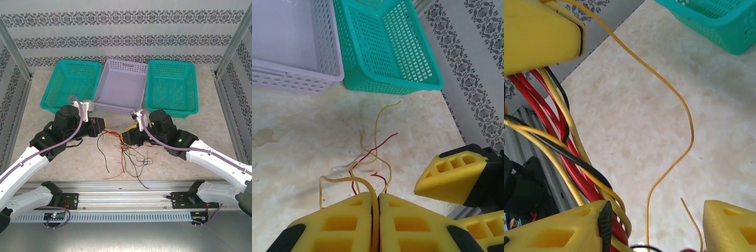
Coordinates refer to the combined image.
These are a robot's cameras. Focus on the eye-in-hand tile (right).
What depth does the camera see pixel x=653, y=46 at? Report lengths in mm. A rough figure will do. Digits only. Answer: 509
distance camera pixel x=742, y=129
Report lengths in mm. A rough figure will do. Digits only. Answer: 312
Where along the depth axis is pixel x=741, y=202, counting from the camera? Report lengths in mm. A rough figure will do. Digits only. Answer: 271
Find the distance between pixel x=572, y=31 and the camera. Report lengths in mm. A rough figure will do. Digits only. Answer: 106
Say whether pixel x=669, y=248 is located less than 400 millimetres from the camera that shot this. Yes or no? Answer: Yes.
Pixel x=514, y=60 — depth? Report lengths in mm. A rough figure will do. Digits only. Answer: 99
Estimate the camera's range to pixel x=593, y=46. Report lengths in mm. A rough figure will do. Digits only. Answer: 696
